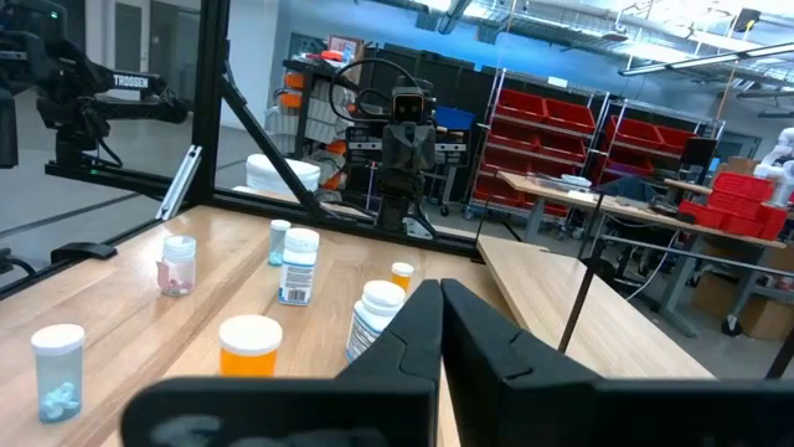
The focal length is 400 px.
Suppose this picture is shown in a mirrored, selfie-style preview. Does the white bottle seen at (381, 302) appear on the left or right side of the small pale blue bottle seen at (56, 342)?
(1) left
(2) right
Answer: (1) left
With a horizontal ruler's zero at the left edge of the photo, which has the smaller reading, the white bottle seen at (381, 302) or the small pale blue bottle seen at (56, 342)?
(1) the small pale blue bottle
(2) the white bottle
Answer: (1) the small pale blue bottle
